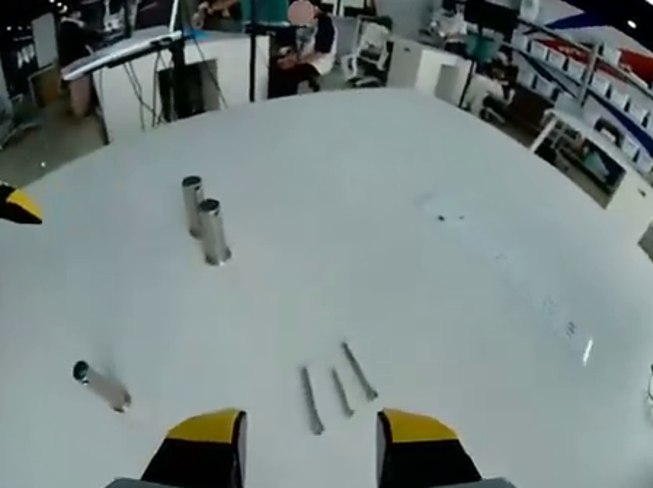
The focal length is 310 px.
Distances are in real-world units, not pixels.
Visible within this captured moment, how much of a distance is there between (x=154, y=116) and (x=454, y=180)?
1979 millimetres

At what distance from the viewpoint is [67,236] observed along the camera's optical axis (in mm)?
286

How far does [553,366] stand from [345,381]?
23.1 centimetres

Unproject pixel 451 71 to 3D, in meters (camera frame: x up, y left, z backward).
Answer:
(2.055, -1.506, -3.033)

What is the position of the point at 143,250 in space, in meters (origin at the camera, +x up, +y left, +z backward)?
(-0.003, 0.192, -0.285)

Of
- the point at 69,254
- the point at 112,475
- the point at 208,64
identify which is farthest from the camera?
the point at 208,64

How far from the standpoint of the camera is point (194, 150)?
0.448 meters

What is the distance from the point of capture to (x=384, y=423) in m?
0.087

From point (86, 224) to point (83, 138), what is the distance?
8.776 ft

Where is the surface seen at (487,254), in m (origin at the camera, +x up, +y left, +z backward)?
(-0.009, -0.203, -0.351)

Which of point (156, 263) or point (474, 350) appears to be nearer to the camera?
point (474, 350)

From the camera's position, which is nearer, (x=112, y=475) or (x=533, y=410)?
(x=112, y=475)

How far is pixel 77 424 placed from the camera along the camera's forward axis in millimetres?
147

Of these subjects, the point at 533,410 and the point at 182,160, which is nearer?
the point at 533,410

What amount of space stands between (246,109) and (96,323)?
522mm

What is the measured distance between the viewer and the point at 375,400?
0.208m

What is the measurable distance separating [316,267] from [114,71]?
6.638ft

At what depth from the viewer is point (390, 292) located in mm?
287

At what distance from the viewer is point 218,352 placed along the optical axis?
0.720 feet

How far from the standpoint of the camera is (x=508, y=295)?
30.6 centimetres

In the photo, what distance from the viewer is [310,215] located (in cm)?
35.3

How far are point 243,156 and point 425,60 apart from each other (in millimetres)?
3171

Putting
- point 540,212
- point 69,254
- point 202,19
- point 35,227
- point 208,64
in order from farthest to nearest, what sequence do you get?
point 202,19
point 208,64
point 540,212
point 35,227
point 69,254
